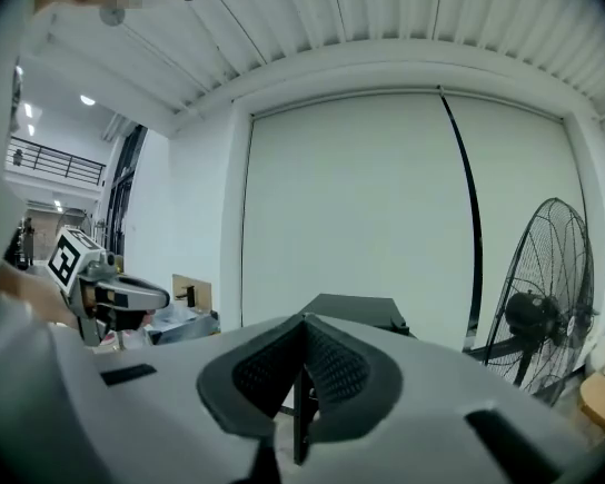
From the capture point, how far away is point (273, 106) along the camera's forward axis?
1369 mm

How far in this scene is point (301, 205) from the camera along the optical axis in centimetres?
125.0

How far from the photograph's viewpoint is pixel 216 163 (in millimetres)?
1323

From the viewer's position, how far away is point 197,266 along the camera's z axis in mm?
1315

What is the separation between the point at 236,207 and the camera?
54.28 inches

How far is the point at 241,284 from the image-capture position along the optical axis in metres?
1.406

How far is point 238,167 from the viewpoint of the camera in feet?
4.516

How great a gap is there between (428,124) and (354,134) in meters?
0.611

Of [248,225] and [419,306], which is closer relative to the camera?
[419,306]

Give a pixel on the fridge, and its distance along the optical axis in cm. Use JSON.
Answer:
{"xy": [354, 313], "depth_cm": 62.0}

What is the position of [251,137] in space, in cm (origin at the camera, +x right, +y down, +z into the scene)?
(-51.0, -104.4, 147.4)

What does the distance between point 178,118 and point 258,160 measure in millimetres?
1434

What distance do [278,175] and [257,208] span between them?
1.097ft

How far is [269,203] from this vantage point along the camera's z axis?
1.347 meters

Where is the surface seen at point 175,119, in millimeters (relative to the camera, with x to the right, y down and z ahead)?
(-1666, -1573, 1564)

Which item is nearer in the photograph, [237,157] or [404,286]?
[404,286]

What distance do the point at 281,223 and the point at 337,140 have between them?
31.15 inches

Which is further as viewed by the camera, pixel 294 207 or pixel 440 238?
pixel 294 207
